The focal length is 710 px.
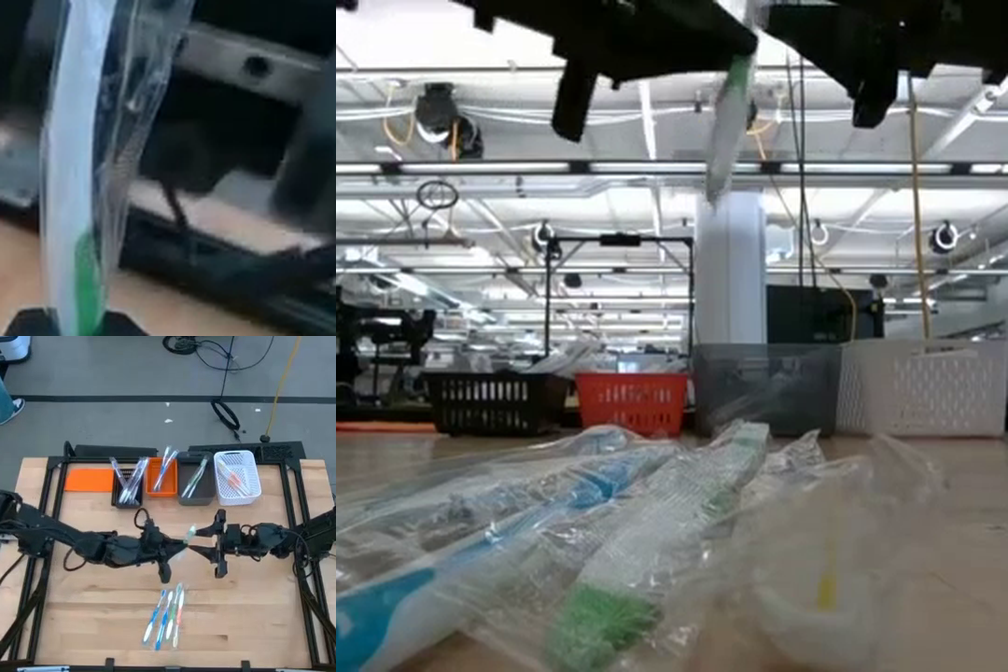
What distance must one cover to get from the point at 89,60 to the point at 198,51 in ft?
0.264

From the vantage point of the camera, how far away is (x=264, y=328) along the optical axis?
1.806 feet

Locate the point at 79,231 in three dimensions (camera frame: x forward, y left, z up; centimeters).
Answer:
(9.6, 1.2, -0.9)

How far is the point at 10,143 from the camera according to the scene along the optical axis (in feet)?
2.008

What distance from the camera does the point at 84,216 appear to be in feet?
0.314

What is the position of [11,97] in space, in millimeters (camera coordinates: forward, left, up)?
(160, 36, 16)

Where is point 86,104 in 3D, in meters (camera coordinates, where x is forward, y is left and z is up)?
(0.094, 0.011, 0.008)

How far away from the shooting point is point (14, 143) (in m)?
0.614

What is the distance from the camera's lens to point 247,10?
0.173m

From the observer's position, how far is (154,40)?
101 mm

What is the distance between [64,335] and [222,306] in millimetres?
469

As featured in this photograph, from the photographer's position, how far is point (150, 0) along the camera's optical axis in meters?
0.098

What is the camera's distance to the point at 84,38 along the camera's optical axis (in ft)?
0.304

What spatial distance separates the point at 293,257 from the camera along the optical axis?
54.1 centimetres
